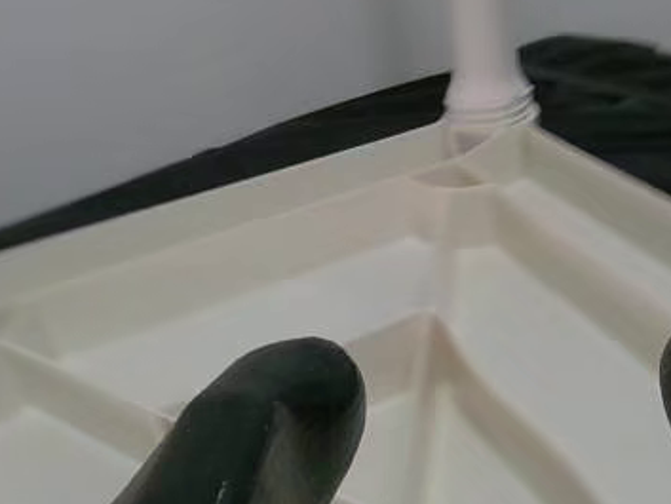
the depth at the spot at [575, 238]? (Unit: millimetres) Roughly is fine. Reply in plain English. The camera depth at the spot at [575, 238] is 280mm.
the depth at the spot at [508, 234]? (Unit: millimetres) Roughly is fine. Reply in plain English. The camera depth at the spot at [508, 234] is 308mm.
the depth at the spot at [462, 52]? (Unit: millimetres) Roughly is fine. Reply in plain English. The camera depth at the spot at [462, 52] is 416mm.
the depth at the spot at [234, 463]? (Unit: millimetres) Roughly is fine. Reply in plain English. The camera depth at the spot at [234, 463] is 71mm.
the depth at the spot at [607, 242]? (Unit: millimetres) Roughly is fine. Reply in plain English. The camera depth at the spot at [607, 242] is 287mm.
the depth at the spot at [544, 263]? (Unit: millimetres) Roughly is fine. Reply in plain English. The camera depth at the spot at [544, 263] is 284mm.
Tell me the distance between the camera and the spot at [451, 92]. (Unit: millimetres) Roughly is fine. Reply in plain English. The z-distance from the camera to the spot at [451, 92] is 408mm.
